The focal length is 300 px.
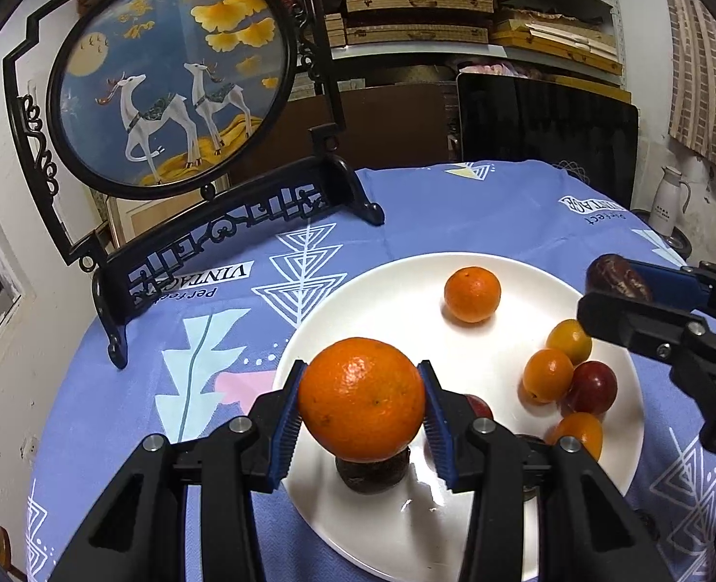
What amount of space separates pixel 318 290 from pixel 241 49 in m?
0.30

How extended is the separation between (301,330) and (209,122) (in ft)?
0.85

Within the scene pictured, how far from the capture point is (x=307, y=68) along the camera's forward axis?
30.2cm

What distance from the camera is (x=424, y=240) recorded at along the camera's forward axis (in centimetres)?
34.5

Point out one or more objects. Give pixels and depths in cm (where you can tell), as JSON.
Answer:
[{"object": "red fruit", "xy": [593, 386], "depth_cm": 13.5}, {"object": "black television", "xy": [549, 125], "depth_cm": 82.9}, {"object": "white jug", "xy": [670, 201]}, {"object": "white plate", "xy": [394, 290], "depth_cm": 25.3}, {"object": "stand", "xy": [171, 76], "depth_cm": 21.2}, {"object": "small mandarin", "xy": [472, 294], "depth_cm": 21.2}]

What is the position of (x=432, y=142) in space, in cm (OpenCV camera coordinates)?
(27.1, -54.5, 98.2)

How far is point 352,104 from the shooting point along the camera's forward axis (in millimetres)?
899

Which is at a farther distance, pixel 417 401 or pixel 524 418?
pixel 524 418

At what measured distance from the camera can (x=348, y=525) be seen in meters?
0.12

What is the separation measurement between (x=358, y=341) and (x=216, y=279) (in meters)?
0.30

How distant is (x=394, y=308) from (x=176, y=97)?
32.1cm

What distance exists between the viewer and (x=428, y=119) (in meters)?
0.93

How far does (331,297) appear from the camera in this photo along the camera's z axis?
0.23m

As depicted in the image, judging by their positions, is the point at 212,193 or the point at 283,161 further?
the point at 283,161

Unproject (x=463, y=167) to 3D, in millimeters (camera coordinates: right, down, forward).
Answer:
(200, -234, 508)

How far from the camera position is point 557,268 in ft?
0.88

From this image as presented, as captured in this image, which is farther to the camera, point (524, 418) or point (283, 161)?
point (283, 161)

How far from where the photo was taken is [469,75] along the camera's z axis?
29.93 inches
